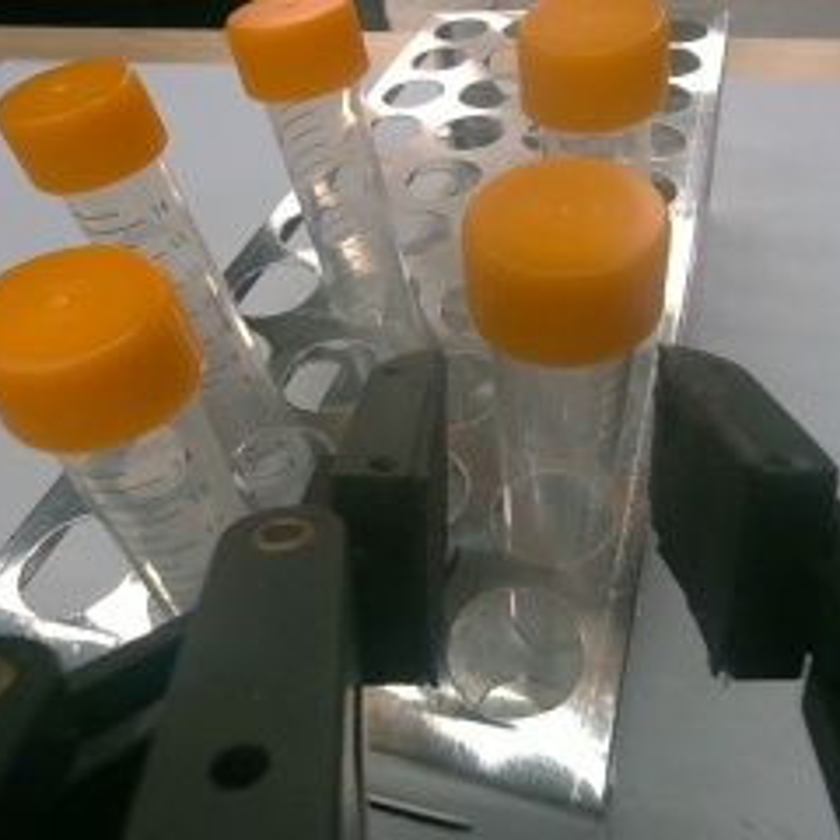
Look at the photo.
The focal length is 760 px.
[INFO] sensor-to-cap at (78, 117) distance: 0.10 m.
[INFO] true width of the cap at (78, 117): 0.02 m.
[INFO] estimated 3D distance, the orange-capped tube at (78, 341) to the cap at (78, 117): 0.05 m.
